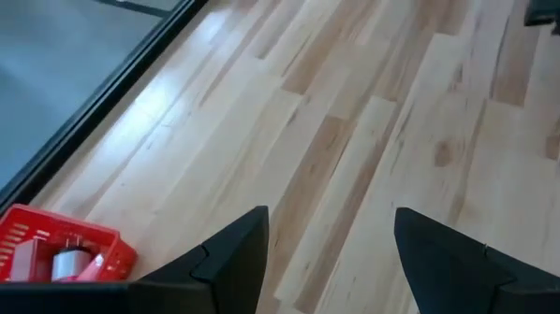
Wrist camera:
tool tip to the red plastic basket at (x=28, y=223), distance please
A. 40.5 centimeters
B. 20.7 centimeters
A

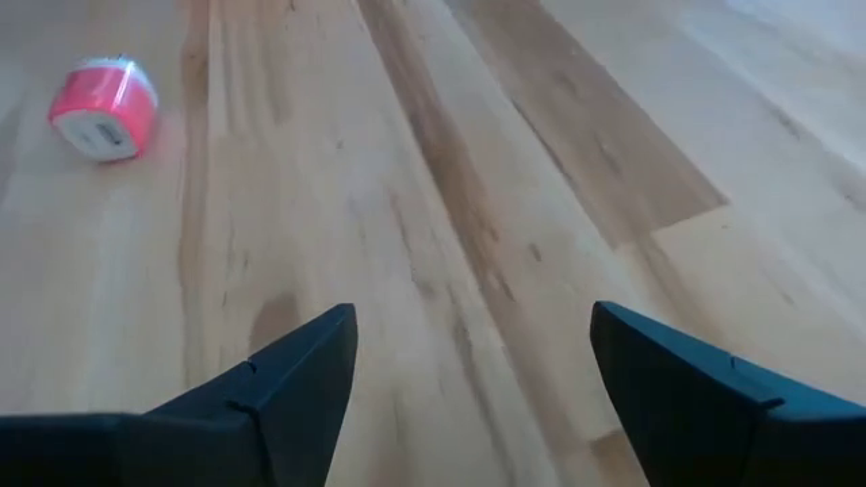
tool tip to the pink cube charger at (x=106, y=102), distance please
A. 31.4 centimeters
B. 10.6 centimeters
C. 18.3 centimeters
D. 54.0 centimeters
C

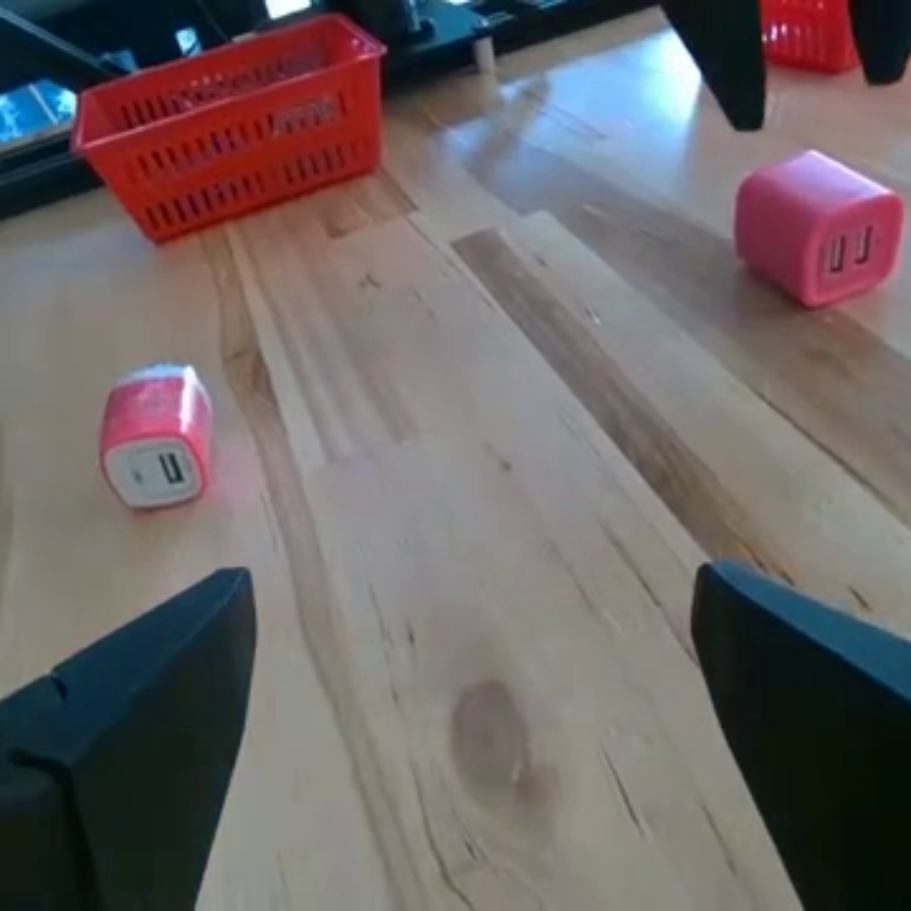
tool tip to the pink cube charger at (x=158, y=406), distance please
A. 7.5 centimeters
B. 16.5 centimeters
B

